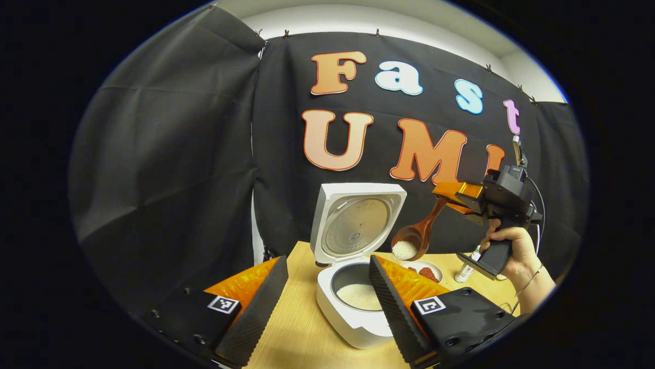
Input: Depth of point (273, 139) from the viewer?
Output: 823 mm
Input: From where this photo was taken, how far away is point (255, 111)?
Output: 785 mm
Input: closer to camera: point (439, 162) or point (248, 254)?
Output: point (439, 162)
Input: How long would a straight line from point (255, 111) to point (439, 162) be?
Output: 952 mm
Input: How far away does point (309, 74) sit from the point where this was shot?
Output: 712 mm
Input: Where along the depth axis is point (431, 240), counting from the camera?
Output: 760 mm
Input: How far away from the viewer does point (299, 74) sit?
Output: 720 mm
